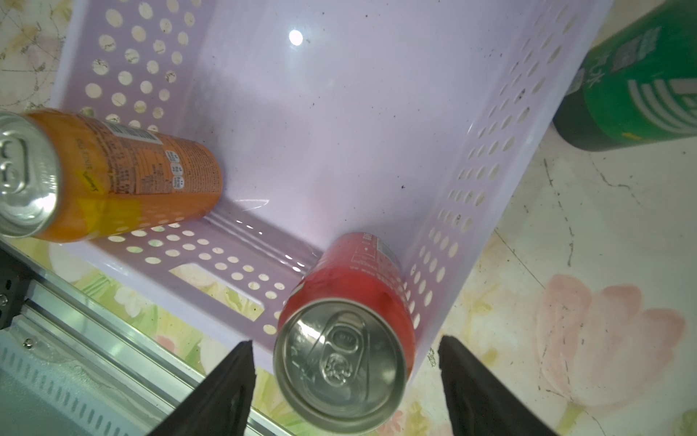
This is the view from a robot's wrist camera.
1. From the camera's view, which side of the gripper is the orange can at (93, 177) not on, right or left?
right
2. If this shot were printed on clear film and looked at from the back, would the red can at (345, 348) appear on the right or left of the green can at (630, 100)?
right
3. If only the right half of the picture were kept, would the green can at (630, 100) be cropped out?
no
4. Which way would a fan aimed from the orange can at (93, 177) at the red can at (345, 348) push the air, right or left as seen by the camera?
right
